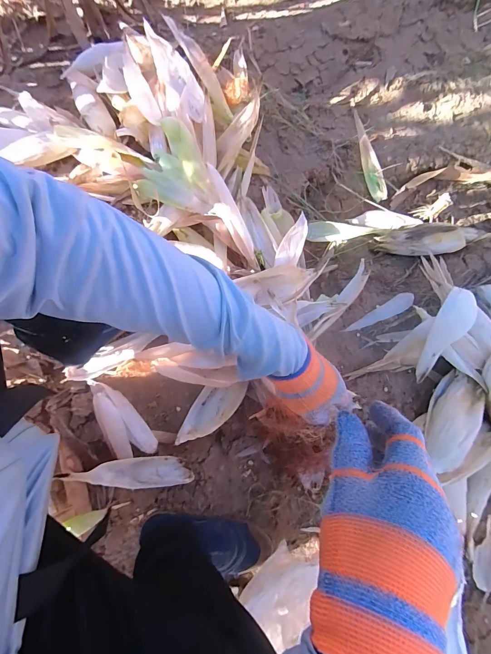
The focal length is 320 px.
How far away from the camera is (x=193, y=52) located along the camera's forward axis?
24.33 inches

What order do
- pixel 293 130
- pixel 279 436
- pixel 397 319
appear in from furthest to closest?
1. pixel 293 130
2. pixel 397 319
3. pixel 279 436

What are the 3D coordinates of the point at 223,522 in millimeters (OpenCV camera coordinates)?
(-40, 348, 573)

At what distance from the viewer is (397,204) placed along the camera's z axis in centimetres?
80.7

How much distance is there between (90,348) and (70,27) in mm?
877

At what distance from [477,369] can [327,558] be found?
615 mm

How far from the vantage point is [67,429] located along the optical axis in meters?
0.605

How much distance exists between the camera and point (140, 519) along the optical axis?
0.605 metres

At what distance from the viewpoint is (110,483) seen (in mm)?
589

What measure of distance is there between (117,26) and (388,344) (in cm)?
104.5

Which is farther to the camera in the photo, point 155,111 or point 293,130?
point 293,130

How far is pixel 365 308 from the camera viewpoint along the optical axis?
0.703m

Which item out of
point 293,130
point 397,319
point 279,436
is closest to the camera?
point 279,436

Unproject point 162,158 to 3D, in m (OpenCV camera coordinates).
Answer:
(-0.176, -0.358, 0.685)

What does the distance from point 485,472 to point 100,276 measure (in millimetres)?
728

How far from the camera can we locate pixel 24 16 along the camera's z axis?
834 mm

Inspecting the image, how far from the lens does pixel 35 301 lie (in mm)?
229

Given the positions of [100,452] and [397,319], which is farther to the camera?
[397,319]

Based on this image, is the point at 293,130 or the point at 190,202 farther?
the point at 293,130

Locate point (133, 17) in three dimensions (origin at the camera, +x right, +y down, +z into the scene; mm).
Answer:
(-305, -843, 874)

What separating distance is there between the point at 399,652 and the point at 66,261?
10.48 inches

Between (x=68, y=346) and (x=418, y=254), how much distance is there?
2.486ft

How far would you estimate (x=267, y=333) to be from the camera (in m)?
0.275
